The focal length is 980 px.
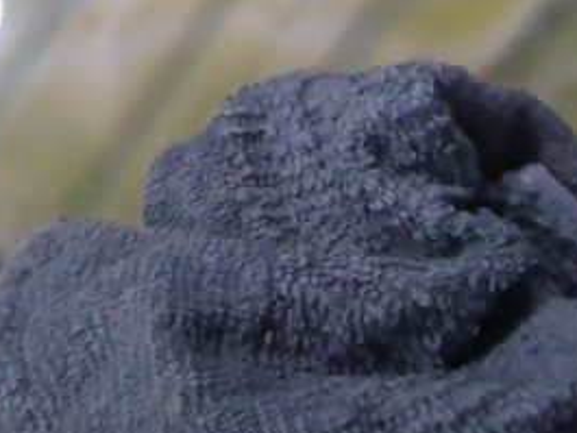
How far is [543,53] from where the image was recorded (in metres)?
0.269

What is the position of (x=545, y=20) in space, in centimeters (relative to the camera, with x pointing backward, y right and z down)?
(-26.9, 6.9, -5.3)

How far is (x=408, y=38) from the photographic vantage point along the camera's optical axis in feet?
0.903

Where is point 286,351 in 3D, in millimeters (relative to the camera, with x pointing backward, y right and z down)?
(-165, 0, 23)

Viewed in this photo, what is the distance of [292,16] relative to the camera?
28.1 centimetres

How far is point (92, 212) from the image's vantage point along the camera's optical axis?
0.287m

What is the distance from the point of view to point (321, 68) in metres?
0.279

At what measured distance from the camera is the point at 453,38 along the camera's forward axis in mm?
273

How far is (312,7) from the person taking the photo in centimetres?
28.0

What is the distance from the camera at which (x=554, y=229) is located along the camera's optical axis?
194mm

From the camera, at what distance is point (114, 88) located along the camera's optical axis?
289 mm

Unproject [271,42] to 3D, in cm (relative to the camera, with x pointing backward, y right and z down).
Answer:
(-28.2, -0.5, -4.9)
